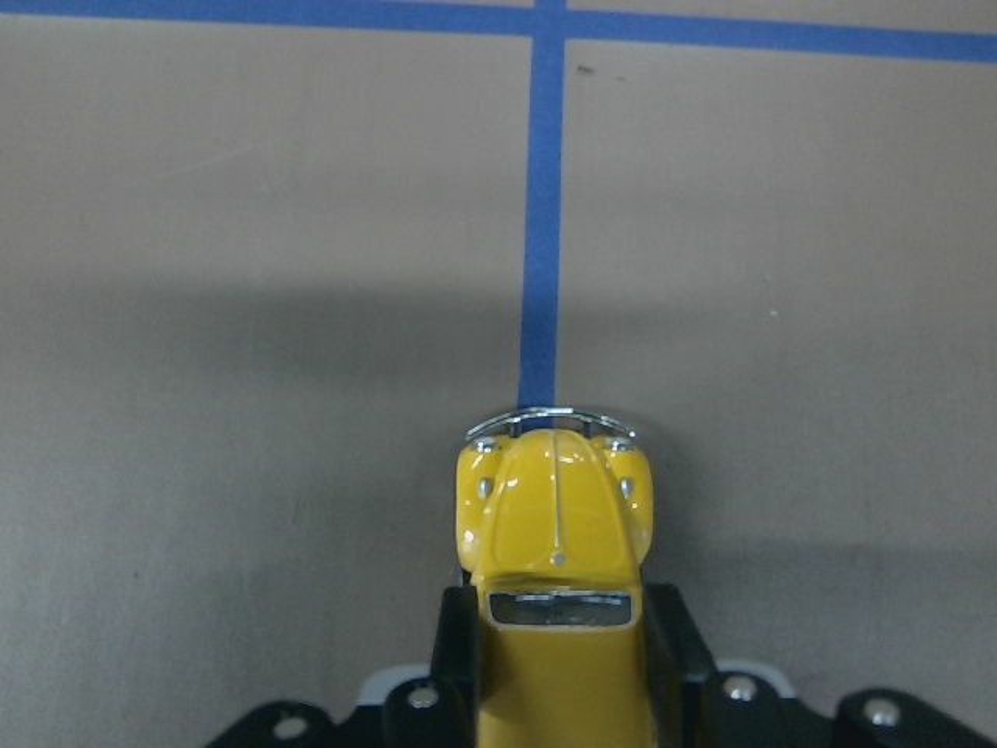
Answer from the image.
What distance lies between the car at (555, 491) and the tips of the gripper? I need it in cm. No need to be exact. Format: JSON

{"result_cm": 4}

